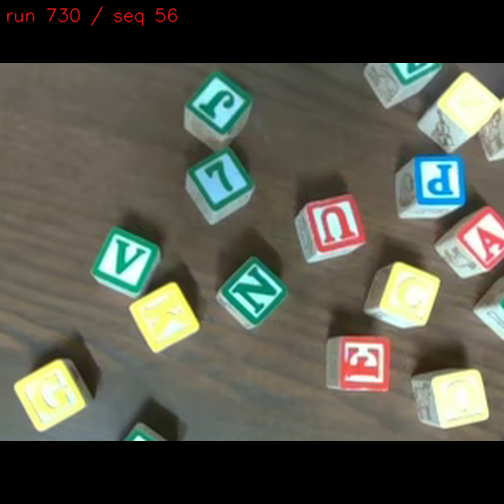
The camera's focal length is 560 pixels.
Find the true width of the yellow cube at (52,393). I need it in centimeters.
3.5
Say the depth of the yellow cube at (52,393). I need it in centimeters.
30.7
